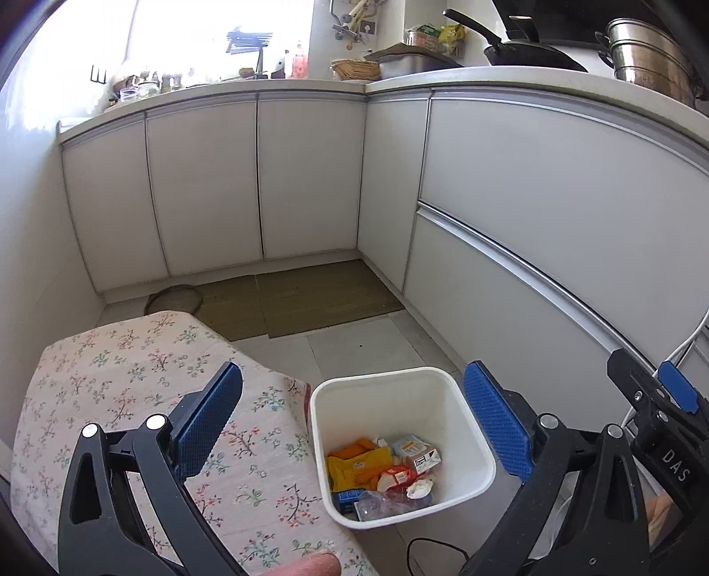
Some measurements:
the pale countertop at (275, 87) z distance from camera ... 704 millimeters.
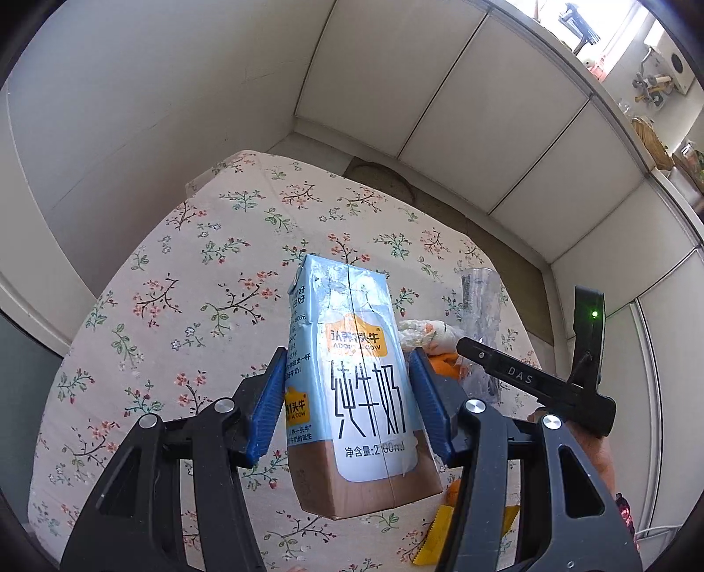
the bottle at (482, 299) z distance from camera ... 288 millimeters.
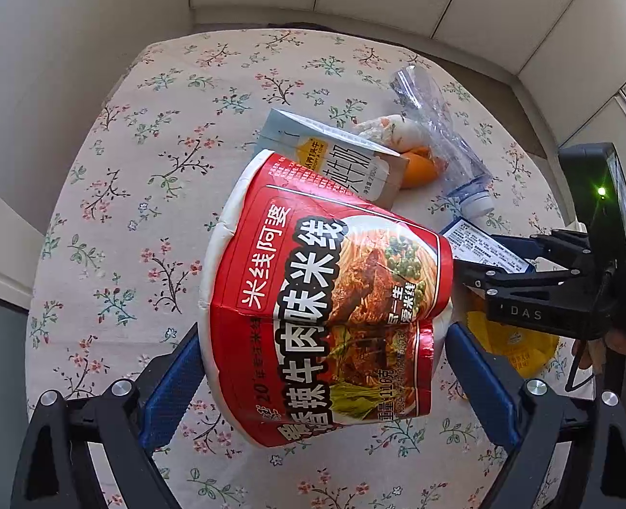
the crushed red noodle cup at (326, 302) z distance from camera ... 89 millimeters.
